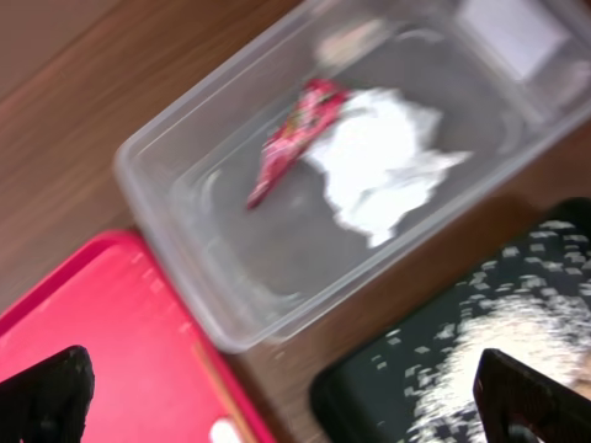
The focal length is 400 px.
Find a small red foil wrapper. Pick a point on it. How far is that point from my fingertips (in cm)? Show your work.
Where the fingertips would meet: pixel (282, 366), depth ≈ 9.5 cm
Small red foil wrapper: pixel (320, 100), depth ≈ 35.2 cm
Forward = object depth − fingertip depth = 35.2 − 9.5 = 25.7 cm
Right of the fingertips ≈ 3.3 cm
Down from the fingertips ≈ -14.0 cm
Total distance = √(forward² + right² + down²) = √(25.7² + 3.3² + (-14.0)²) = 29.5 cm
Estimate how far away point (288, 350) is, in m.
0.359
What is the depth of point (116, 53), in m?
0.456
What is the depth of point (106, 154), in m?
0.435
